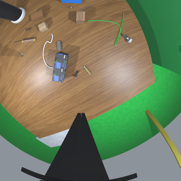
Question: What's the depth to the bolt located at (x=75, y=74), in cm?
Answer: Roughly 38.6 centimeters

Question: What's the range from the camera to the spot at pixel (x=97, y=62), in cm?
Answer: Roughly 38.1 centimeters

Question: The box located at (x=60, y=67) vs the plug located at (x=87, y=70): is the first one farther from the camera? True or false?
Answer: False

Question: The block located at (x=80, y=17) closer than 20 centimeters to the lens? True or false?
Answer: False

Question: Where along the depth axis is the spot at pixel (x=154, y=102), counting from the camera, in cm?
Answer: Roughly 163.5 centimeters

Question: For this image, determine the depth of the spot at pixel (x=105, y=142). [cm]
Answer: Roughly 210.0 centimeters

